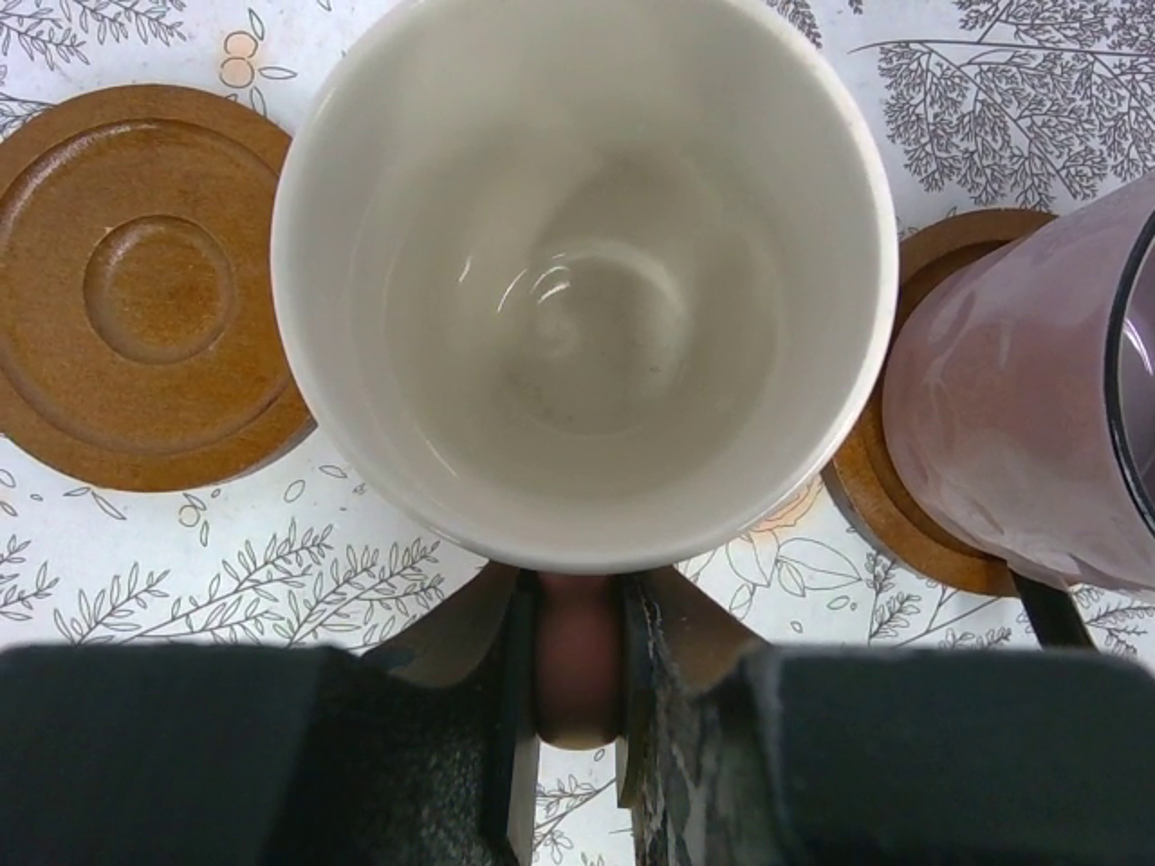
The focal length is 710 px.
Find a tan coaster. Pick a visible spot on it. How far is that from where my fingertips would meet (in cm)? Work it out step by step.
Where the fingertips would meet: at (580, 529), depth ≈ 14.9 cm
Tan coaster: at (147, 379), depth ≈ 18.8 cm
Forward = object depth - fingertip depth = 18.8 - 14.9 = 3.9 cm
Right of the fingertips ≈ -11.7 cm
Down from the fingertips ≈ -3.5 cm
Total distance = sqrt(forward^2 + right^2 + down^2) = sqrt(3.9^2 + (-11.7)^2 + (-3.5)^2) = 12.8 cm
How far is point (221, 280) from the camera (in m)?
0.191
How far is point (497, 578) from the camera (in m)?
0.104
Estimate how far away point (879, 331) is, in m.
0.094
